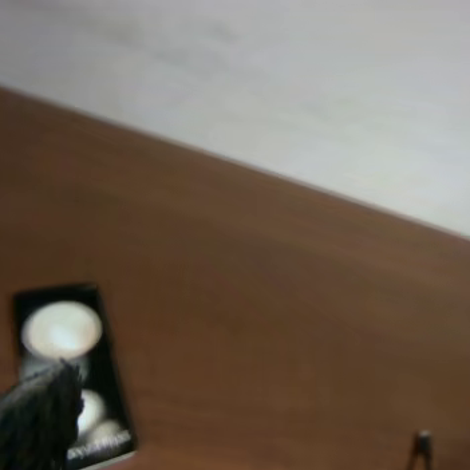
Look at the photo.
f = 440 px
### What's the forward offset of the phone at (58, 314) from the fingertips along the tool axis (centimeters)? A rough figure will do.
approx. 24 cm

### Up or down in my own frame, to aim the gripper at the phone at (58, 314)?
down

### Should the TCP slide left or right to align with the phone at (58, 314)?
left

